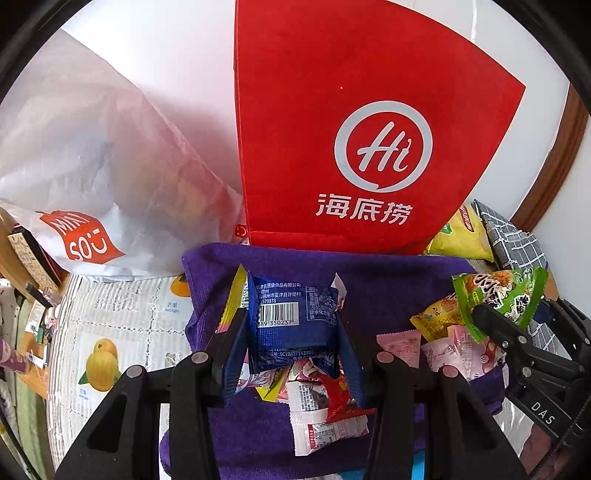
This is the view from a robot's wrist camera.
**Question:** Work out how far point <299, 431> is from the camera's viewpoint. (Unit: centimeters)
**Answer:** 14.2 centimeters.

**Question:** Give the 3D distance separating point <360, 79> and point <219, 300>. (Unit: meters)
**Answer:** 0.208 meters.

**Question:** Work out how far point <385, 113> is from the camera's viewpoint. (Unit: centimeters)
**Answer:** 12.6 centimeters.

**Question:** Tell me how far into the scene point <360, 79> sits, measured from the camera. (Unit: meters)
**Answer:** 0.106 meters.

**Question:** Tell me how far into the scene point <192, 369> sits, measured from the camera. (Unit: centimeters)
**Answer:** 6.8 centimeters.

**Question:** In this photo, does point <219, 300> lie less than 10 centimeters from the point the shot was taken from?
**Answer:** No.

